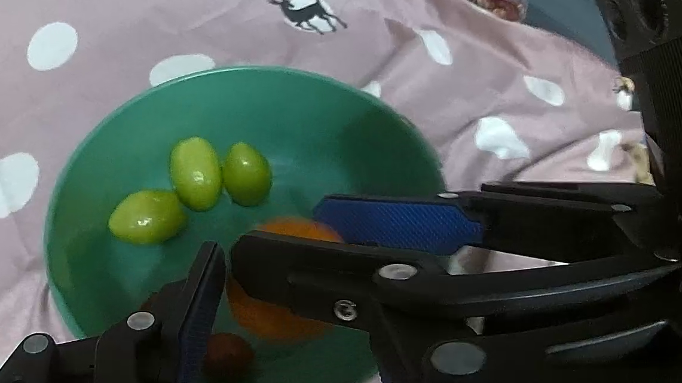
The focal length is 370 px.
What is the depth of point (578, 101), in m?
0.418
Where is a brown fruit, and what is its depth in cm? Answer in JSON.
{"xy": [230, 358], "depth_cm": 14.0}
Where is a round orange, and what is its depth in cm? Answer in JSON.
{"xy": [273, 322], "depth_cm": 10.1}
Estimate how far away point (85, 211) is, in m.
0.184
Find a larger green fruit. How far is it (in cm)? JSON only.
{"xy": [193, 169], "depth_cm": 23.6}
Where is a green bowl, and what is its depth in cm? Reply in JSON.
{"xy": [326, 137], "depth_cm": 25.4}
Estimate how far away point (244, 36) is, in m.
0.414
